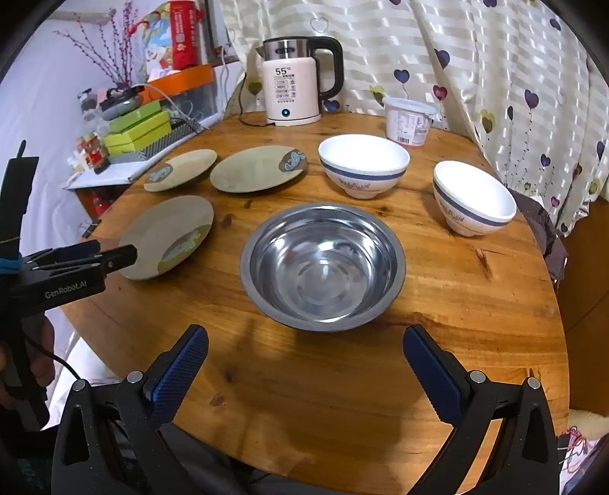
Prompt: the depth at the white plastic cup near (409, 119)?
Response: The depth is 0.358 metres.

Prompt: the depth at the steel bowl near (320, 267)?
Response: The depth is 0.215 metres.

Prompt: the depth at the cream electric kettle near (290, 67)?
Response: The depth is 0.398 metres.

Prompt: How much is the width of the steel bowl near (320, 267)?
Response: Something like 0.126 metres.

